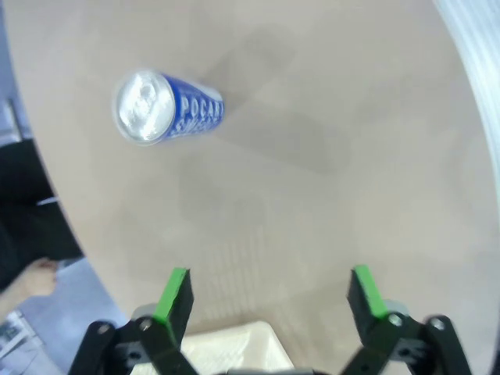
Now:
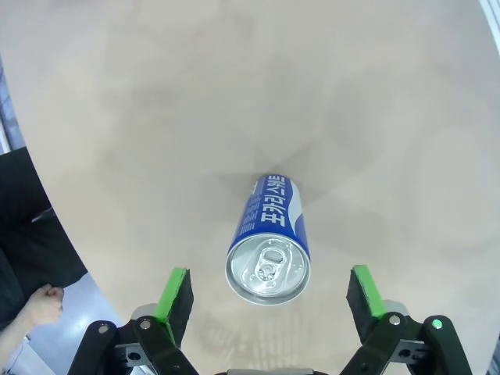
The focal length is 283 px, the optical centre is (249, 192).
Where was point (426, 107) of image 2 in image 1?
[336, 12]
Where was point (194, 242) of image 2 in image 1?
[142, 164]
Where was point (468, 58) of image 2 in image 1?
out of view
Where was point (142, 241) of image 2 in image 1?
[102, 170]
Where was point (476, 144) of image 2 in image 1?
[402, 41]
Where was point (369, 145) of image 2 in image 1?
[282, 52]
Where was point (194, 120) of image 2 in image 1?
[138, 57]
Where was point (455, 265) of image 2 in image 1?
[416, 178]
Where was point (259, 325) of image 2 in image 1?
[209, 255]
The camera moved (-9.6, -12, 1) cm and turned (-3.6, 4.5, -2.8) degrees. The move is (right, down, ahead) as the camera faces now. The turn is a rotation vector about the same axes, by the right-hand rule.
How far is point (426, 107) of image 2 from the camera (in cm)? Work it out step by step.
In image 1: (336, 12)
Lens distortion: too large to triangulate
Depth ≈ 23.9 cm
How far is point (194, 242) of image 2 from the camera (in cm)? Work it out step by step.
In image 1: (142, 164)
Lens distortion: too large to triangulate
Depth ≈ 31.4 cm
